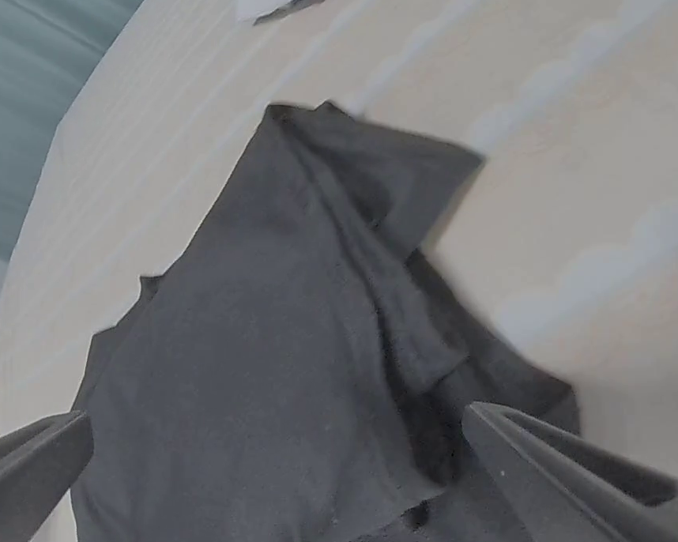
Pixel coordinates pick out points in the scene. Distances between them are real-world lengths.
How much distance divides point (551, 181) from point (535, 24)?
8.0 cm

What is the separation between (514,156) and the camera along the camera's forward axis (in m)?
0.155

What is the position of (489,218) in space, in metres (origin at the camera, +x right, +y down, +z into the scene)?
(0.058, -0.019, 0.156)

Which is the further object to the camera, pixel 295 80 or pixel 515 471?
pixel 295 80

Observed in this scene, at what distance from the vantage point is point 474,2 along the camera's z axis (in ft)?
0.611

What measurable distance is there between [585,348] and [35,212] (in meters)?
1.201

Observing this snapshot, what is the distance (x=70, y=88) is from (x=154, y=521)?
1.737 metres

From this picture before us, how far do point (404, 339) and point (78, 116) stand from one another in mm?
1205

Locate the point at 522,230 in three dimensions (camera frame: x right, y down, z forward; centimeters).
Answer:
(6.7, -1.3, 14.7)

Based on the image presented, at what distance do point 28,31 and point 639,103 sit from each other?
1.779 meters

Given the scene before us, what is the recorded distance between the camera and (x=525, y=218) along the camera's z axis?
147mm

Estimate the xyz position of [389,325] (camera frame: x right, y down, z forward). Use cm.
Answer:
(1.8, 2.0, 15.0)

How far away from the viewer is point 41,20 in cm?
107.6

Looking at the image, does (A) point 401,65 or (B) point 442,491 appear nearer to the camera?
(B) point 442,491

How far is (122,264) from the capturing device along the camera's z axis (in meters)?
0.370

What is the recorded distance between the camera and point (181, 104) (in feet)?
1.333

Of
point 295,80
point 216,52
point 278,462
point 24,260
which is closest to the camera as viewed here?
point 278,462

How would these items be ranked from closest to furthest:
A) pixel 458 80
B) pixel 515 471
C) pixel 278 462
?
1. pixel 515 471
2. pixel 278 462
3. pixel 458 80

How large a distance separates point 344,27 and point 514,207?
0.609 feet

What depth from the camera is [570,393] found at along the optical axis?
0.391 ft

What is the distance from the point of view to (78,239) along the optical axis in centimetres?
51.3

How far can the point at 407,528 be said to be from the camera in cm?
12.9

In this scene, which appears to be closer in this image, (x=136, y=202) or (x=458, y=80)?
(x=458, y=80)
